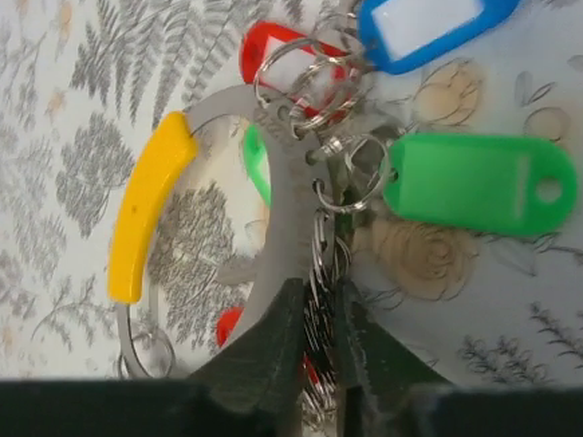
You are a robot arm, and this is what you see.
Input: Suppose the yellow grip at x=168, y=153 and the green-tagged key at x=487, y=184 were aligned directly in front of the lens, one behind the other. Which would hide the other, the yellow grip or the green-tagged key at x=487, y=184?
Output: the green-tagged key
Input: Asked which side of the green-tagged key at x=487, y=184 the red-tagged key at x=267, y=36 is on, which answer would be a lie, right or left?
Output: right
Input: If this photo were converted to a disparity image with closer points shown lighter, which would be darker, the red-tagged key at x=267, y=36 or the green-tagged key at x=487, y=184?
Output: the red-tagged key
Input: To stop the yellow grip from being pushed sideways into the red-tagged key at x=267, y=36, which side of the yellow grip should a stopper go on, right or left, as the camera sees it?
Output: right
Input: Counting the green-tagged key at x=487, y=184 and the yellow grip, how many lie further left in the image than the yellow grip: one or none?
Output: none
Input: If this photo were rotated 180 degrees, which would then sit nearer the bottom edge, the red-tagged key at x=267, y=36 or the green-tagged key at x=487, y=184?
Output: the red-tagged key
